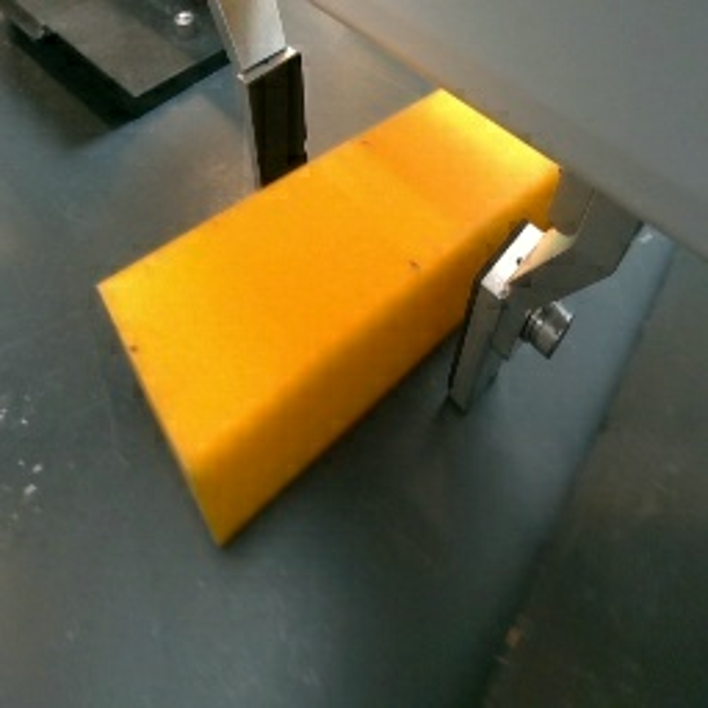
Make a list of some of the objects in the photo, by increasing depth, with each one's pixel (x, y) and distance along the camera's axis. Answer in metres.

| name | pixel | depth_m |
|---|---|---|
| yellow rectangular block | [258, 336] | 0.099 |
| black metal plate | [128, 53] | 0.207 |

